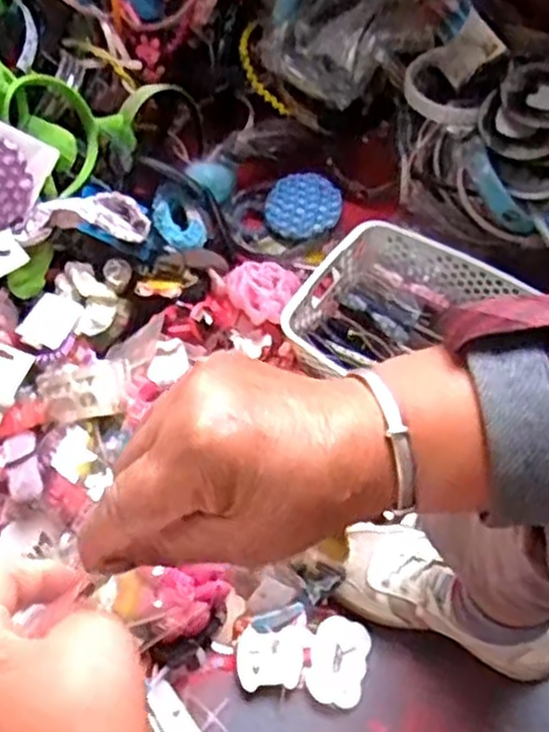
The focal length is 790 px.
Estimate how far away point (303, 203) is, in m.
1.01
